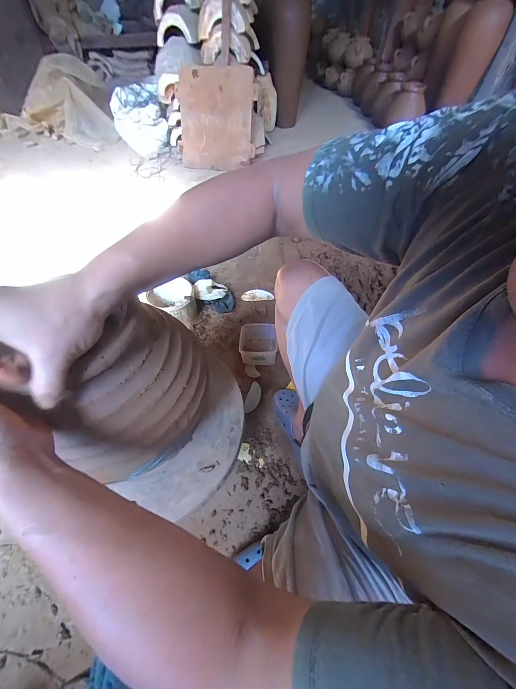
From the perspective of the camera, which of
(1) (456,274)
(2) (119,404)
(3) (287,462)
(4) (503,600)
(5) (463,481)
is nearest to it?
(4) (503,600)

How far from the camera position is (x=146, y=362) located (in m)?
0.344

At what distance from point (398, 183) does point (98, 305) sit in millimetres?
297

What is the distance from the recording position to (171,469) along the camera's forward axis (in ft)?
1.691

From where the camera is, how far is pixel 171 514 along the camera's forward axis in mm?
472

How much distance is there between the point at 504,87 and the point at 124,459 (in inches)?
104.04

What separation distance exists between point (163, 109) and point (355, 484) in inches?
100.47

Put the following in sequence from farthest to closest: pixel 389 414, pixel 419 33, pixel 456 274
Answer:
pixel 419 33, pixel 389 414, pixel 456 274

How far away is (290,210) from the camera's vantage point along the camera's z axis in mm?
325

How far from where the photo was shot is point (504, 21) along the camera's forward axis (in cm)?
151.4

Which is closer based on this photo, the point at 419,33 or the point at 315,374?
the point at 315,374

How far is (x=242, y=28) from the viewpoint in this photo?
1637 millimetres

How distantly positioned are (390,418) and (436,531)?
0.081 m

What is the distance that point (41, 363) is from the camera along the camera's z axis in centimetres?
23.7

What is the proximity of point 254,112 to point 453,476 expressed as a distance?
227.7cm

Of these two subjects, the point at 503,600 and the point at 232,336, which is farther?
the point at 232,336

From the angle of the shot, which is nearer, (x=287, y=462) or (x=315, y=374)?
(x=315, y=374)

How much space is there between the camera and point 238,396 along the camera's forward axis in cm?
61.1

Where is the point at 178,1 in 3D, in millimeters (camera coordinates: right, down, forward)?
(-536, -2310, 1799)

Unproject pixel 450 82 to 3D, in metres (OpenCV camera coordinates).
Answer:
(1.275, -1.732, 1.777)

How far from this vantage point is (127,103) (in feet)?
6.686

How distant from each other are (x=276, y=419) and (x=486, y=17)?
98.17 inches

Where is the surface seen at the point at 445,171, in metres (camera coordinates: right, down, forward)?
(0.146, -0.134, 0.208)
